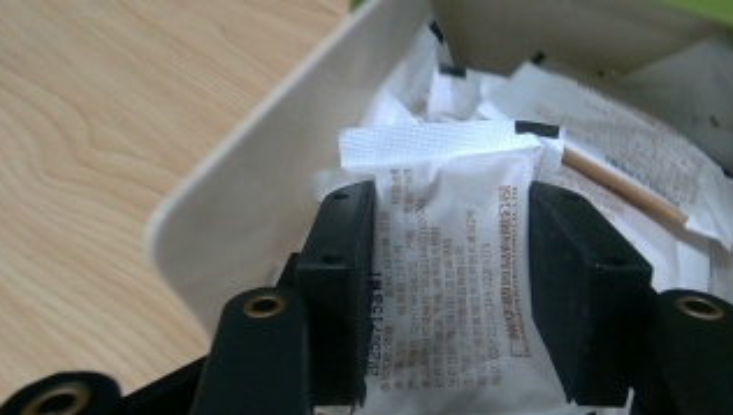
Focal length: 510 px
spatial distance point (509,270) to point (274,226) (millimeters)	65
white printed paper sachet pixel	(455,297)
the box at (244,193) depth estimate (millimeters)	118
